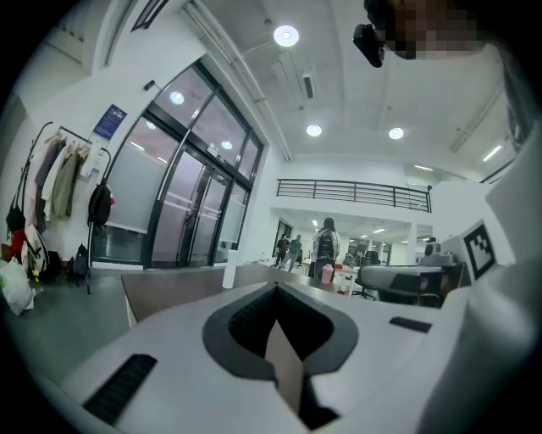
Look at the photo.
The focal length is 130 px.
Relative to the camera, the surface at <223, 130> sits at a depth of 2.89 meters.
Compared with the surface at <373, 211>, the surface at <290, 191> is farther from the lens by 1.36 meters.
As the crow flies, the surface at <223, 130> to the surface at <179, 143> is 1.40 meters.
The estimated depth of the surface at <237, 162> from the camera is 3.53 meters.
